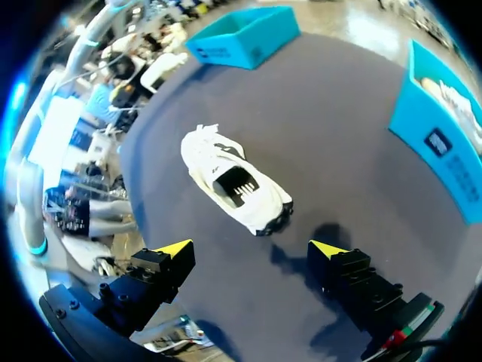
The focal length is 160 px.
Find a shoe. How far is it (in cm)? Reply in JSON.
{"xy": [245, 192], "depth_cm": 26.6}
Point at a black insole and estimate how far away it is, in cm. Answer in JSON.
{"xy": [236, 177], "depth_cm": 27.8}
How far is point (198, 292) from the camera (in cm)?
29.4
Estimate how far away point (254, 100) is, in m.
0.363
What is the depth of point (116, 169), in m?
2.284
